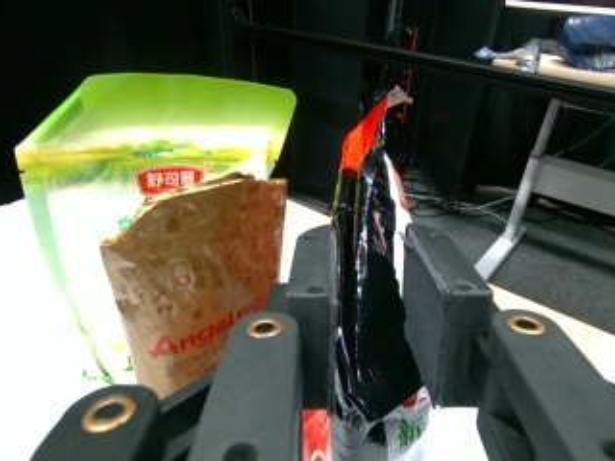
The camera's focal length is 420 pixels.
Q1. Could you check which is nearer to the camera, the brown pouch @ (x=196, y=289) or the surface at (x=471, y=277)?
A1. The surface at (x=471, y=277)

Q2. Could you check which is nearer to the camera, the surface at (x=304, y=146) or the surface at (x=68, y=146)?
A2. The surface at (x=68, y=146)

Q3. Could you check which is nearer to the camera, the surface at (x=577, y=41) or the surface at (x=404, y=308)?
A3. The surface at (x=404, y=308)

Q4. Could you check which is nearer to the camera, the surface at (x=312, y=48) or the surface at (x=460, y=383)?
A4. The surface at (x=460, y=383)

Q5. how far away is the surface at (x=312, y=48) from the brown pouch @ (x=196, y=289)
I need it in cm. A rough figure will do.
A5. About 113 centimetres

